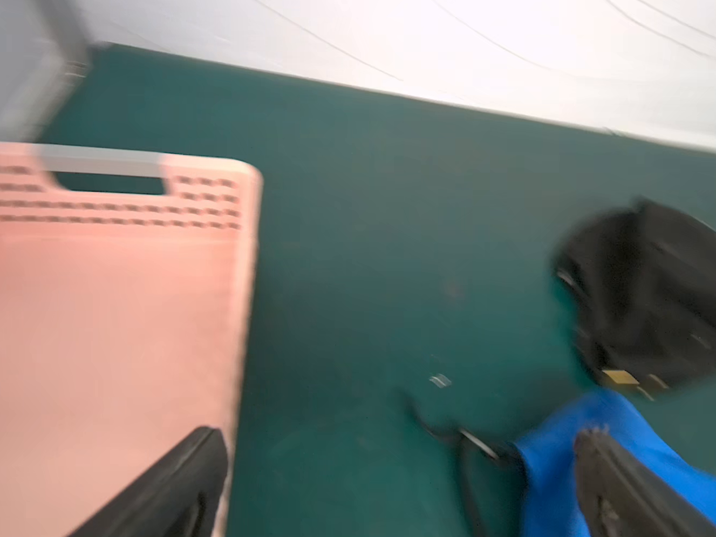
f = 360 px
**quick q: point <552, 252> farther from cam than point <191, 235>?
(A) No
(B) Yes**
(B) Yes

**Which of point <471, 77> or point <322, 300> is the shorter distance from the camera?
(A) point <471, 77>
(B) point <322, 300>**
(B) point <322, 300>

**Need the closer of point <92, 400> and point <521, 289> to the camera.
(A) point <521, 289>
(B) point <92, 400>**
(B) point <92, 400>

